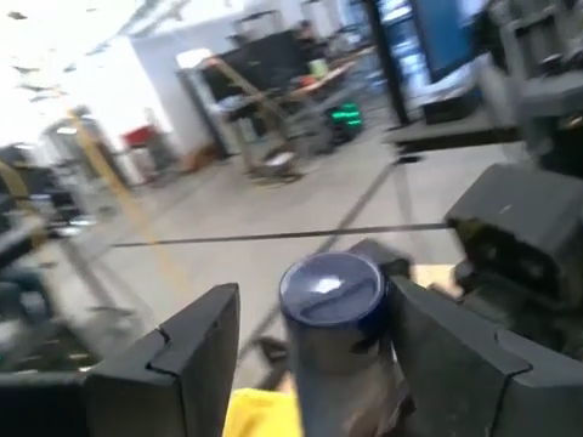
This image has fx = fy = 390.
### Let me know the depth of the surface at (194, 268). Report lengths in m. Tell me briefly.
The camera is separated from the surface at (194, 268) by 3.35 m.

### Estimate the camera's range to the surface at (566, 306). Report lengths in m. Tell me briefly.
In camera coordinates, the surface at (566, 306) has a depth of 0.16 m.

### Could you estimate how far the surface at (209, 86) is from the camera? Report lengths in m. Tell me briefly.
From where the picture was taken, the surface at (209, 86) is about 4.58 m away.

